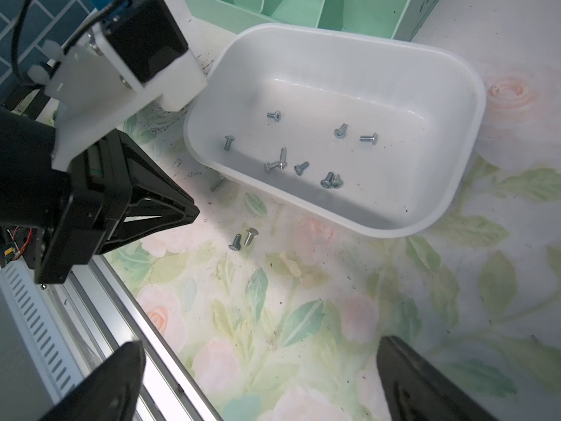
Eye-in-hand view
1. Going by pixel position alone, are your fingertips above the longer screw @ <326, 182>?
no
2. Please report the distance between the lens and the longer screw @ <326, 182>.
26.5 cm
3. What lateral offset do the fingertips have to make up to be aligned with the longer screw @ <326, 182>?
7.6 cm to the right
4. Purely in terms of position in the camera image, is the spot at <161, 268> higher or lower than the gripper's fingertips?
higher
